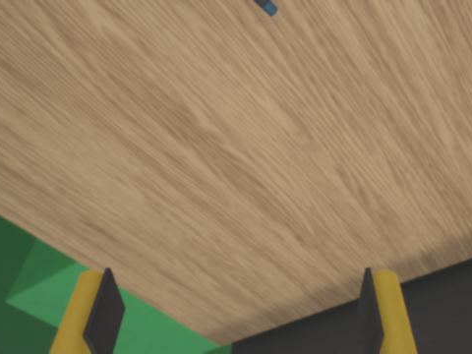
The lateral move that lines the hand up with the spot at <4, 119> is 237 millimeters to the left.
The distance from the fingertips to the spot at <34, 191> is 421 millimeters.
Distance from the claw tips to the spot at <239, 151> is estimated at 307 millimeters.
